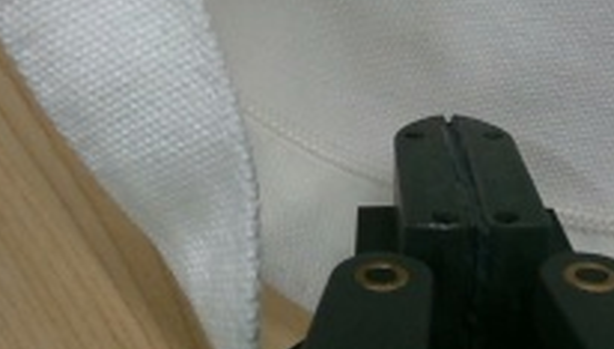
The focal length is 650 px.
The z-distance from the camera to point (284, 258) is 3.9 inches.
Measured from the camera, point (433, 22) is 5.0 inches away.
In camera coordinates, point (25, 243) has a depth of 5.1 inches.
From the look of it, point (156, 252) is 4.9 inches from the camera.
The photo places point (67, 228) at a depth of 5.1 inches.
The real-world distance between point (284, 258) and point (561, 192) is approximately 1.7 inches.
